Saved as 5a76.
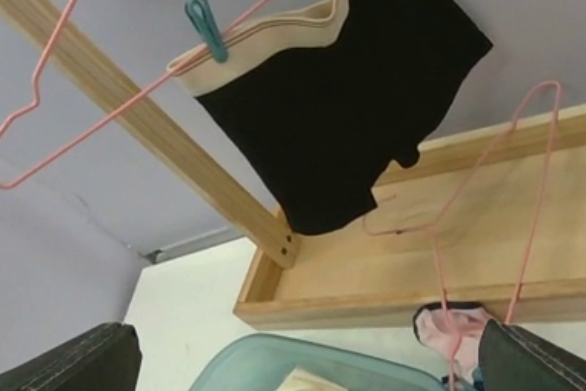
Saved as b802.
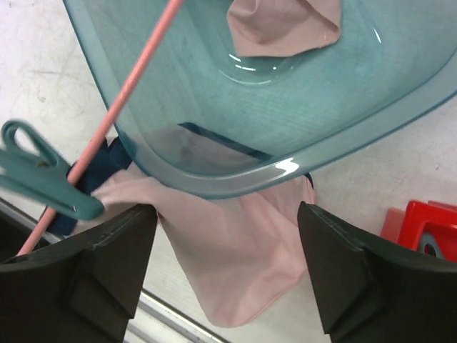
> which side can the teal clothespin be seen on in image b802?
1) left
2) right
1
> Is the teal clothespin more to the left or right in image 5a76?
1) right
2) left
2
